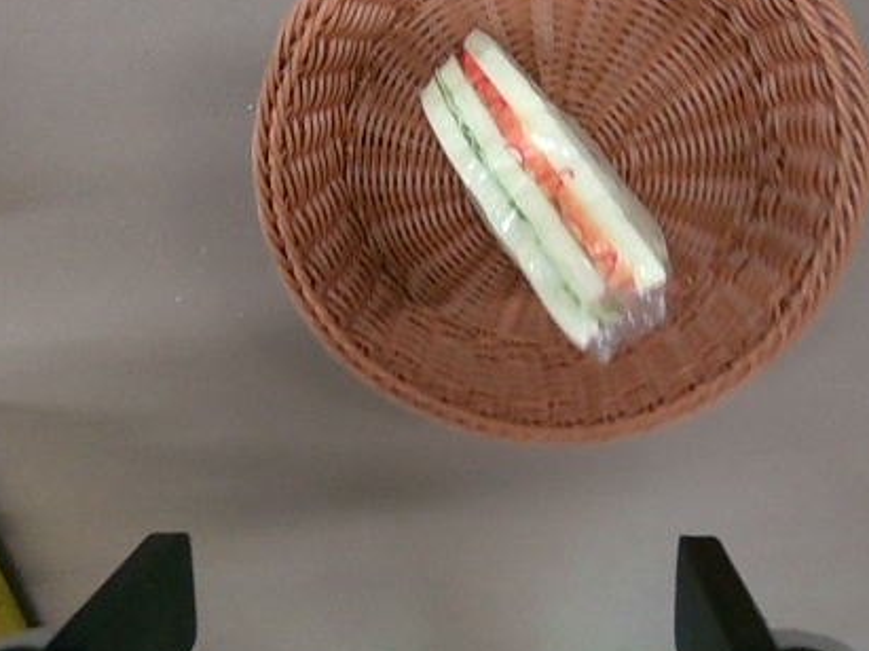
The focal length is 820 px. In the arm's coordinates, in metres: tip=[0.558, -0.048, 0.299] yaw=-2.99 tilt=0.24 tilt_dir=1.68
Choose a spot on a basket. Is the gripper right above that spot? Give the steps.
Basket: pixel (677, 24)
Going straight down, the gripper lands at: (476, 201)
Offset right in the image ≈ 0.098 m
Offset up in the image ≈ 0.069 m
Image right, in the arm's axes = (cos(yaw), sin(yaw)) = (cos(-2.99), sin(-2.99)) = (-0.989, -0.151)
Image up, in the arm's axes = (-sin(yaw), cos(yaw)) = (0.151, -0.989)
Move = offset right × image right + offset up × image up = 0.098 × (-0.989, -0.151) + 0.069 × (0.151, -0.989) = (-0.087, -0.083) m
Goal = tip + move = (0.558, -0.048) + (-0.087, -0.083) = (0.471, -0.131) m
Distance to move = √((-0.087)² + (-0.083)²) = 0.120 m
Lined up (within 0.02 m)? 0.120 ≥ 0.02, so no
